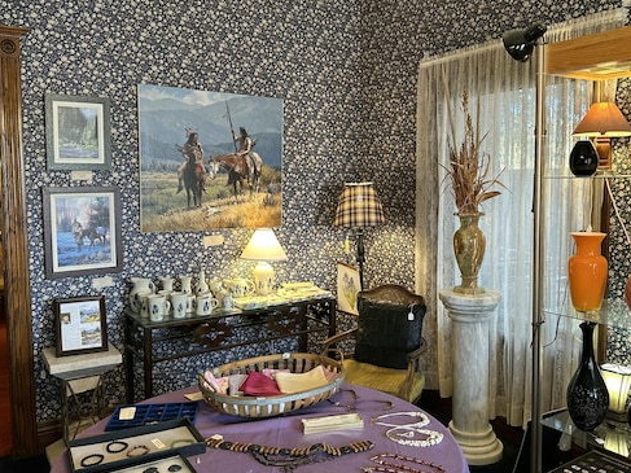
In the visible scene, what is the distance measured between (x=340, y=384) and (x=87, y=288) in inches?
89.0

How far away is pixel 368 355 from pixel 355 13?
2.81 meters

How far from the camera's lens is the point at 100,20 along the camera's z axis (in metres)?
4.00

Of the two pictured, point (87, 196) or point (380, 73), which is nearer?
point (87, 196)

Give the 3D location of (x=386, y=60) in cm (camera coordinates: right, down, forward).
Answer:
(56, -139, 488)

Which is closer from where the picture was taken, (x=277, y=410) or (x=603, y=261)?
(x=277, y=410)

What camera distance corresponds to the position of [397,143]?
485 centimetres

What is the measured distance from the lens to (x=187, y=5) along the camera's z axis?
14.2 feet

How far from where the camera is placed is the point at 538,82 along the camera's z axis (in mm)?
3042

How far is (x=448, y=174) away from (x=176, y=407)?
2.31 metres

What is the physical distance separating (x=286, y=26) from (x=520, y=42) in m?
2.11

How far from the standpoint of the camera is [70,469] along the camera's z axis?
1998 millimetres

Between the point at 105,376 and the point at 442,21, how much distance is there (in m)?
3.39

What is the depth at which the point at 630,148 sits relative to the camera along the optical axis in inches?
124

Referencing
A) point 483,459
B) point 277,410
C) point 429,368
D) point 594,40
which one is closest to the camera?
point 277,410

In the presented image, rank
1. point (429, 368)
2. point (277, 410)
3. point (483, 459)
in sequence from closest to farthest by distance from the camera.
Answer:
point (277, 410) < point (483, 459) < point (429, 368)

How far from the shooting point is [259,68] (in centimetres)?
468

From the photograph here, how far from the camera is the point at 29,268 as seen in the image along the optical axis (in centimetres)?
386

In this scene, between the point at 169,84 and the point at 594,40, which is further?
the point at 169,84

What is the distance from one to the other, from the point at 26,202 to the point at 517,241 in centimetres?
307

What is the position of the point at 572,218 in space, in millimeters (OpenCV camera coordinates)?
(1459, -103, 3525)

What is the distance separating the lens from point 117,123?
13.5 feet

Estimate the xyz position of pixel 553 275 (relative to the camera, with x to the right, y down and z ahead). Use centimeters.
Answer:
(140, 23, 365)
